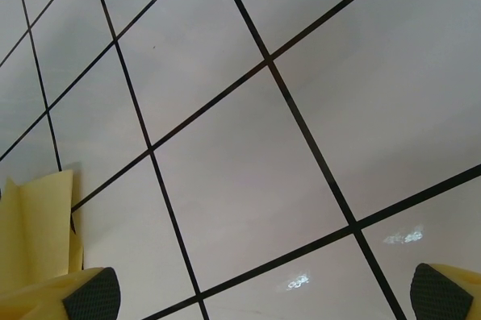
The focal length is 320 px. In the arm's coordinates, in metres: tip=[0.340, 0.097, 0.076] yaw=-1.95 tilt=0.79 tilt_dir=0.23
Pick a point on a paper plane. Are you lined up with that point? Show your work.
Paper plane: at (36, 222)
Where the gripper would land if it went straight down: (334, 256)
Error right in the image ≈ -0.243 m
Error up in the image ≈ 0.016 m
Image right, in the arm's axes = (cos(yaw), sin(yaw)) = (cos(-1.95), sin(-1.95)) = (-0.370, -0.929)
Image up, in the arm's axes = (-sin(yaw), cos(yaw)) = (0.929, -0.370)
Move = error right × image right + error up × image up = -0.243 × (-0.370, -0.929) + 0.016 × (0.929, -0.370) = (0.105, 0.220) m
Target = tip + move = (0.340, 0.097) + (0.105, 0.220) = (0.445, 0.317) m
Distance to move = √(0.105² + 0.220²) = 0.244 m
Lined up (within 0.02 m)? 0.244 ≥ 0.02, so no
